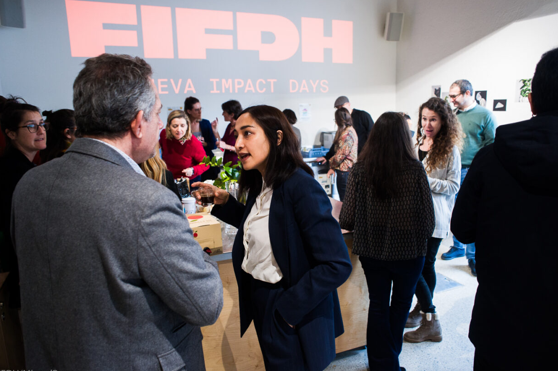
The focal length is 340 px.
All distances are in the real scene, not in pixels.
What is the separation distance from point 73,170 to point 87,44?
4530 mm

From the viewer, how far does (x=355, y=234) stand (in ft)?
5.83

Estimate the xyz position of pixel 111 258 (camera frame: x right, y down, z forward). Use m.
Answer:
(-0.34, 0.15, 0.71)

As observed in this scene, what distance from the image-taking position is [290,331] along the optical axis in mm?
1217

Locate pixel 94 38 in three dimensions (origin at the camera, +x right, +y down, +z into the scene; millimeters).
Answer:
(-2365, -1883, 4406)

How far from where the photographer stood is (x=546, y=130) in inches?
39.3

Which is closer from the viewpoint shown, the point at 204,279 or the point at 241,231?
the point at 204,279

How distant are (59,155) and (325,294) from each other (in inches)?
81.2

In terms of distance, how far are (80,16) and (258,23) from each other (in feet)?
7.75

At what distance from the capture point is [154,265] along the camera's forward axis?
72 cm

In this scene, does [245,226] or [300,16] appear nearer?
[245,226]

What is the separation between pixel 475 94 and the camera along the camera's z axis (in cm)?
462

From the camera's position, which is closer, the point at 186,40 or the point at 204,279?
the point at 204,279

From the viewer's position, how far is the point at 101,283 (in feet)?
2.39

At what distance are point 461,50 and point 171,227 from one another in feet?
17.5

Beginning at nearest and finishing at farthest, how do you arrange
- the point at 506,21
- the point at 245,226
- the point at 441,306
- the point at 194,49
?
the point at 245,226
the point at 441,306
the point at 506,21
the point at 194,49

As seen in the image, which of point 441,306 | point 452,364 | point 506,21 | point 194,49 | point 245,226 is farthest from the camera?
point 194,49

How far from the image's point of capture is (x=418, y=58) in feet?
18.6

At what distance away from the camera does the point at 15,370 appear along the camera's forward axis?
1499 millimetres

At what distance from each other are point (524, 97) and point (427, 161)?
257cm

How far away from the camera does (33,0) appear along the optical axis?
13.5 ft

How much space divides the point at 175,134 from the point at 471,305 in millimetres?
2838

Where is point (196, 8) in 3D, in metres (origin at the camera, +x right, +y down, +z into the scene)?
(-1.14, -2.47, 4.79)
